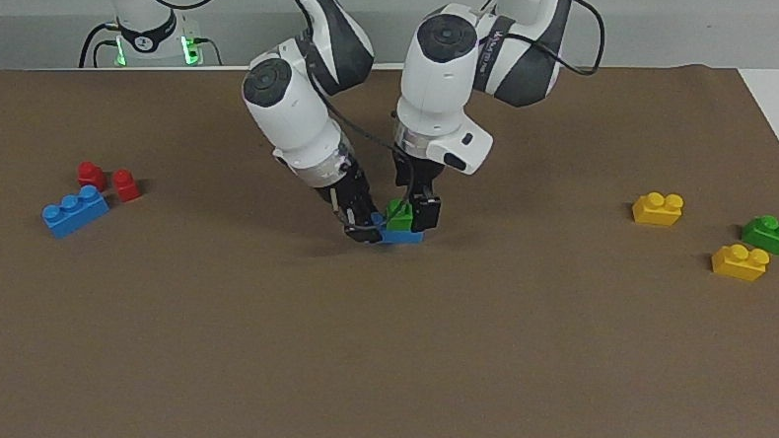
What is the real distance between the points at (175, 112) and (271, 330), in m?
0.487
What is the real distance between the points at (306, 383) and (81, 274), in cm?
40.1
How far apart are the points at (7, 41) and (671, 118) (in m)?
1.902
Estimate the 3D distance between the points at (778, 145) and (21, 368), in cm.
136.6
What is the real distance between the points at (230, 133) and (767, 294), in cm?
94.5
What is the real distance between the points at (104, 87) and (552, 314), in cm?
93.0
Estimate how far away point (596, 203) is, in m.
1.054
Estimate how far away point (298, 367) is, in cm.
88.2
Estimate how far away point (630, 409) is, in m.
0.853
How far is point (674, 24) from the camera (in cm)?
201.4
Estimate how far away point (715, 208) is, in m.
1.058
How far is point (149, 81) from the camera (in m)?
1.212
